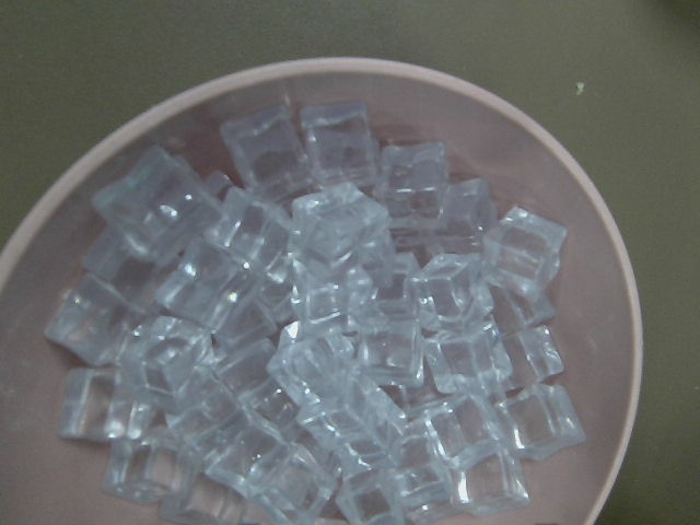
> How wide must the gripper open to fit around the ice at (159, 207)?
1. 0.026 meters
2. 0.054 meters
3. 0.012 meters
1. 0.026 meters
